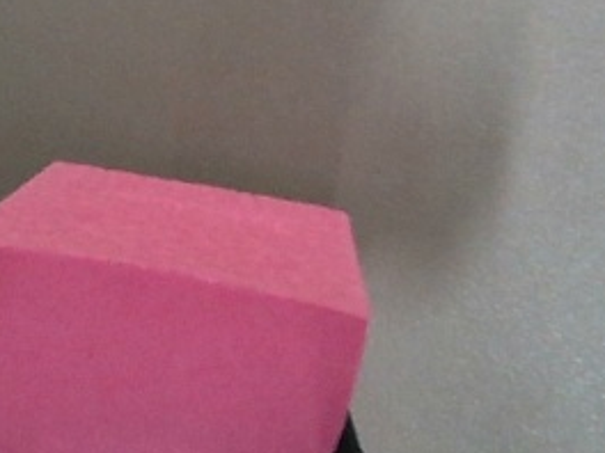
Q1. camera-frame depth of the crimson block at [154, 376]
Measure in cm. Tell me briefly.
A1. Somewhere near 12.2 cm.

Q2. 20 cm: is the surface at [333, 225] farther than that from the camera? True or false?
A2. false

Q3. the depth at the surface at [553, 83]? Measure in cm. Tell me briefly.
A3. Looks like 17.7 cm.

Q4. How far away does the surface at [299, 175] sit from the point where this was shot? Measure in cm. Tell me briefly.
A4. 18.6 cm.

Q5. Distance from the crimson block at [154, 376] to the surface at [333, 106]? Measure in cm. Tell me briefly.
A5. Best guess: 8.0 cm.

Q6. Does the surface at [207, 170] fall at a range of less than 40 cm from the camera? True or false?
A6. true

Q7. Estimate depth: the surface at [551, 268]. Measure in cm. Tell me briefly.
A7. It's roughly 18.4 cm from the lens.

